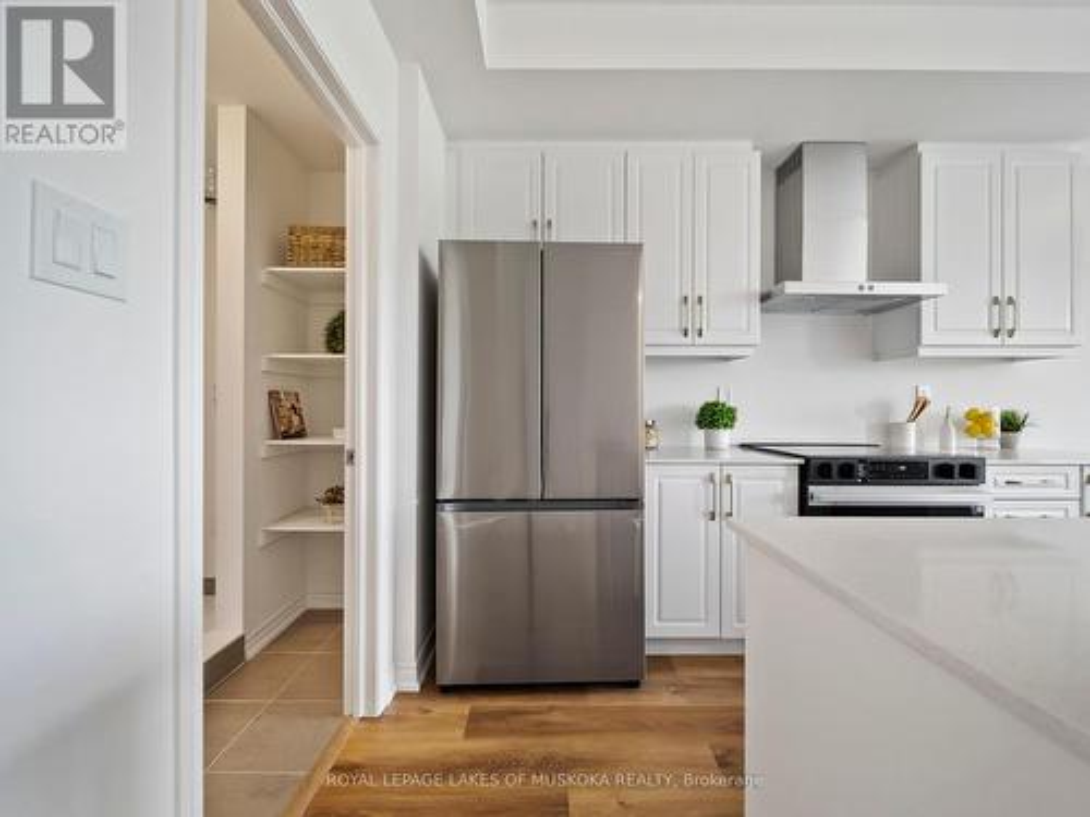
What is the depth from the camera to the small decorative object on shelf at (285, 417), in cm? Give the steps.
Opposite edges: (287, 389), (287, 439)
True span across the line of sight: about 24.9 cm
Span in the image = 439 - 389 = 50 px
Focal length: about 620 px
Depth = focal length * true span / span in the image = 620 * 24.9 / 50 = 308.8 cm
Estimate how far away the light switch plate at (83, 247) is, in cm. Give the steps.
Opposite edges: (32, 181), (125, 300)
True span across the line of sight: about 19.7 cm
Span in the image = sqrt((125 - 32)^2 + (300 - 181)^2) = 151 px
Depth = focal length * true span / span in the image = 620 * 19.7 / 151 = 80.9 cm
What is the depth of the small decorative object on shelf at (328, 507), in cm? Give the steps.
Opposite edges: (334, 484), (333, 525)
True span across the line of sight: about 20.6 cm
Span in the image = sqrt((334 - 333)^2 + (525 - 484)^2) = 41 px
Depth = focal length * true span / span in the image = 620 * 20.6 / 41 = 311.5 cm
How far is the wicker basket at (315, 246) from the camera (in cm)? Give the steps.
Opposite edges: (285, 246), (345, 246)
True span across the line of sight: about 29.8 cm
Span in the image = 345 - 285 = 60 px
Depth = focal length * true span / span in the image = 620 * 29.8 / 60 = 307.9 cm
